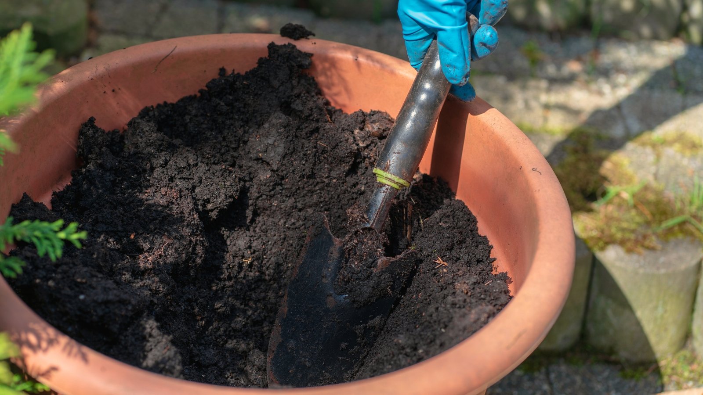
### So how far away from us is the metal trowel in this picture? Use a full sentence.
The distance from the camera to the metal trowel is 57 cm.

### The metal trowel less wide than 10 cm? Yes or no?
Yes.

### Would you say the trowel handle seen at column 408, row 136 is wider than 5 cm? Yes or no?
No.

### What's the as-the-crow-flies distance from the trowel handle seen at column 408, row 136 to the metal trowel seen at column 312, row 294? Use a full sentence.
Measured in 3D, the distance from the trowel handle seen at column 408, row 136 to the metal trowel seen at column 312, row 294 is 13 cm.

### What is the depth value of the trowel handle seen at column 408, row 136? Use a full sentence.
In camera coordinates, the trowel handle seen at column 408, row 136 has a depth of 56 cm.

